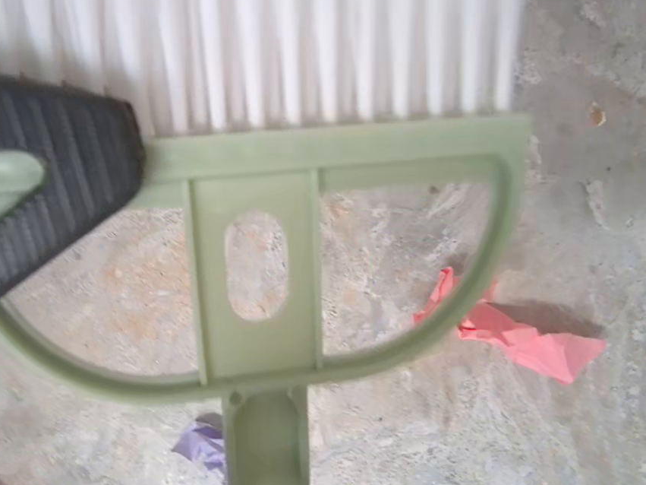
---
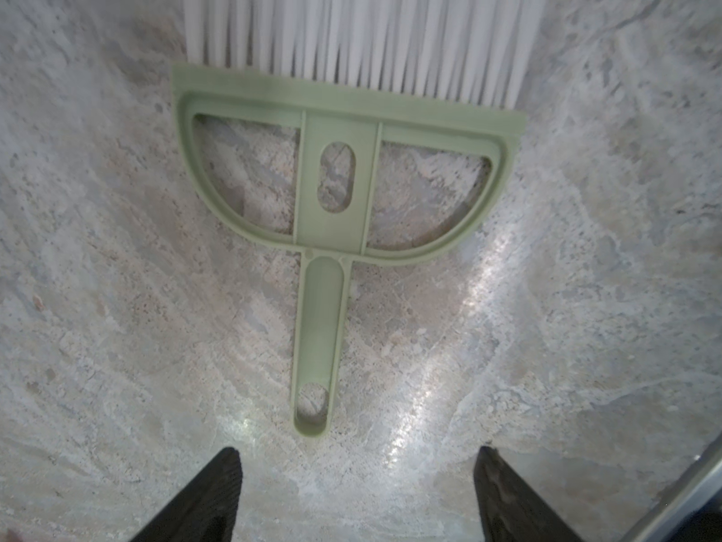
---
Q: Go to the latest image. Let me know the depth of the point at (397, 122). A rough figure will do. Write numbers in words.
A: one hundred two millimetres
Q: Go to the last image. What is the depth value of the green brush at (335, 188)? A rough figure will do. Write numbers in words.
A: one hundred ten millimetres
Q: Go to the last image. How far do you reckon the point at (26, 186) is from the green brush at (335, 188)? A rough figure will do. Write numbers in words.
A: one hundred nineteen millimetres
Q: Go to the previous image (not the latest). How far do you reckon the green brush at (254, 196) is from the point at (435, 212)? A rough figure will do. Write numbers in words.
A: two hundred seventeen millimetres
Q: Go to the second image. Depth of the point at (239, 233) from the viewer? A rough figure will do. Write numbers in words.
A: one hundred eight millimetres
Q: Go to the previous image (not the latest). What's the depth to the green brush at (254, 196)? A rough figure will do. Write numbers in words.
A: ninety-one millimetres
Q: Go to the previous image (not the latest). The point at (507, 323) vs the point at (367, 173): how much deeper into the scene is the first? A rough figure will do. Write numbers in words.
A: one hundred seventy millimetres
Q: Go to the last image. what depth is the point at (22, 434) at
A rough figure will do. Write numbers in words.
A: one hundred forty-four millimetres
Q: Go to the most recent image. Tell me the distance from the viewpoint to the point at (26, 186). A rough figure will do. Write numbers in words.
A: one hundred fourteen millimetres
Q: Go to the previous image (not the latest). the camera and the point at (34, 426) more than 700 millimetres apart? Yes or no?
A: no
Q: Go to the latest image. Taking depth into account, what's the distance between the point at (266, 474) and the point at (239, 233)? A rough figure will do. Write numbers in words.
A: one hundred eleven millimetres
